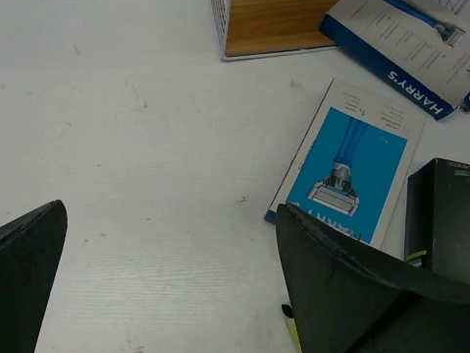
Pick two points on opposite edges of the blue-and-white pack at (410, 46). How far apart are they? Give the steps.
Real span: about 11.7 cm
Edges: (386, 80), (441, 6)
Apparent span = sqrt((441 - 386)^2 + (80 - 6)^2) = 92 px
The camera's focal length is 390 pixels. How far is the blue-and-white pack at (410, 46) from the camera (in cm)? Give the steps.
Distance = focal length * real span / apparent span = 390 * 11.7 / 92 = 49.6 cm
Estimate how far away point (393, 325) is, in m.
0.07
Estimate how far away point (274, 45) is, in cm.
50.3
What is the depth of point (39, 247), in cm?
12.3
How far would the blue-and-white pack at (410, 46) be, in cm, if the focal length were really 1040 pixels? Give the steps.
Distance = focal length * real span / apparent span = 1040 * 11.7 / 92 = 132.3 cm
